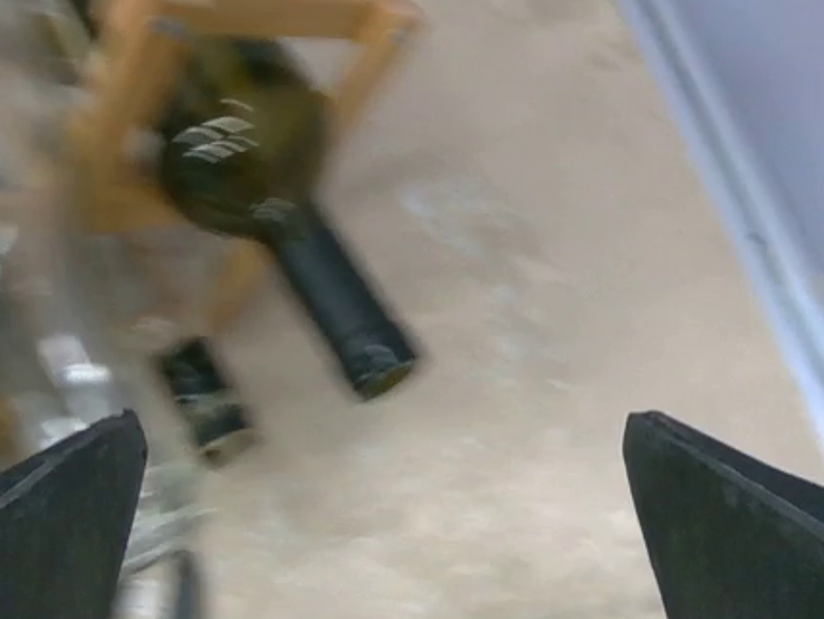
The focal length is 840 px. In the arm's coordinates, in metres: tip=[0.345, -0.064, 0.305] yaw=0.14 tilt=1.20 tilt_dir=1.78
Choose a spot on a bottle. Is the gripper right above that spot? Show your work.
Bottle: pixel (242, 127)
Spot straight below the gripper: (487, 561)
Gap right in the image ≈ -0.063 m
Gap up in the image ≈ 0.122 m
Image right, in the arm's axes = (cos(yaw), sin(yaw)) = (cos(0.14), sin(0.14)) = (0.990, 0.140)
Image up, in the arm's axes = (-sin(yaw), cos(yaw)) = (-0.140, 0.990)
Move = gap right × image right + gap up × image up = -0.063 × (0.990, 0.140) + 0.122 × (-0.140, 0.990) = (-0.079, 0.112) m
New position = tip + move = (0.345, -0.064) + (-0.079, 0.112) = (0.266, 0.048) m
Distance to move = √((-0.079)² + 0.112²) = 0.137 m
Lined up (within 0.02 m)? 0.137 ≥ 0.02, so no
